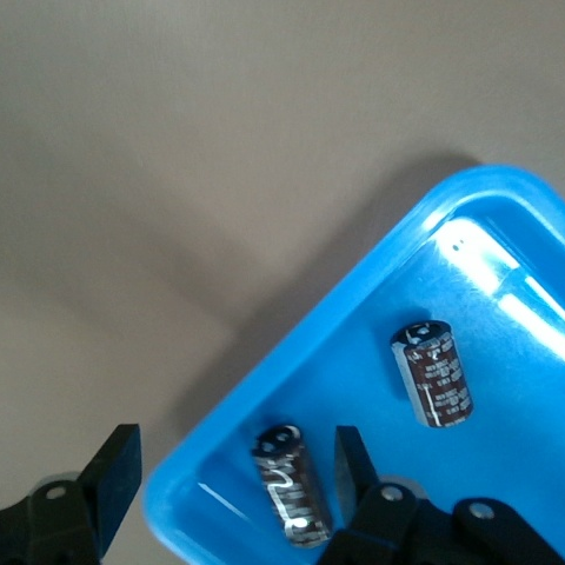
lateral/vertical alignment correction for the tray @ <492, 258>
125 mm to the right, then 71 mm up

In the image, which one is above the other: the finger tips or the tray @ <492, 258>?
The tray @ <492, 258>

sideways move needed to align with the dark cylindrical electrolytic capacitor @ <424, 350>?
85 mm to the right

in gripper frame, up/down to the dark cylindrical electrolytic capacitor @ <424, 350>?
28 mm up

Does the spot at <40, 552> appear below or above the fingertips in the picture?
Below

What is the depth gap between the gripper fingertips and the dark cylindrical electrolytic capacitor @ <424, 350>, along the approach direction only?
52 mm

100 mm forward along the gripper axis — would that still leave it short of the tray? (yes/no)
No

